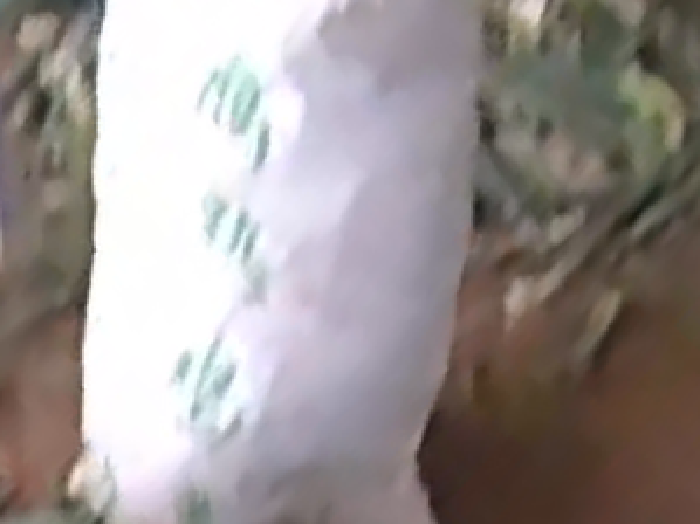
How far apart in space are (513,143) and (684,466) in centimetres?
90.0

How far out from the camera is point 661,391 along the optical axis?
2.208m

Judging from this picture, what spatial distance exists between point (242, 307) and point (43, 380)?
52.6 centimetres

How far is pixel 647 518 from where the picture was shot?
206.4 cm

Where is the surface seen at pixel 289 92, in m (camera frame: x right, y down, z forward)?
(-0.055, -0.153, 1.638)

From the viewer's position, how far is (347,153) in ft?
5.514

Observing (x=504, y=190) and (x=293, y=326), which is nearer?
(x=293, y=326)

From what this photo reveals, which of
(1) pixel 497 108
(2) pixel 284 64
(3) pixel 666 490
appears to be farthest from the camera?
(1) pixel 497 108

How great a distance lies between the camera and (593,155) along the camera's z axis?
2.904 meters

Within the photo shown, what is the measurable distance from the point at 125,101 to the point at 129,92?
12 mm

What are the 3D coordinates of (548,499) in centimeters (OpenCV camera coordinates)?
(23.2, 27.7, 212.1)

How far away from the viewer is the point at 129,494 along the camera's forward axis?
5.975 ft

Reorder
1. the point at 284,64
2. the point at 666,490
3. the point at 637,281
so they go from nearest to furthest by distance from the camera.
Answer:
the point at 284,64 → the point at 666,490 → the point at 637,281

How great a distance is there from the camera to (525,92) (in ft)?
9.691

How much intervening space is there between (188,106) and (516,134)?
1.307 m

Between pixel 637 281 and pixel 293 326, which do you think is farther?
pixel 637 281

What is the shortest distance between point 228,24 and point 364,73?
130 millimetres

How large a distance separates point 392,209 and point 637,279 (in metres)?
0.989

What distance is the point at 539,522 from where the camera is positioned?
6.868 feet

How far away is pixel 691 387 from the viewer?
2217mm

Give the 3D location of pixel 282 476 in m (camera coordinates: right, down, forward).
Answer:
(-0.064, 0.205, 1.763)

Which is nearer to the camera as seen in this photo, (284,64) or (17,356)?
(284,64)

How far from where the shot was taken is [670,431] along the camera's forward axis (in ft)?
7.056
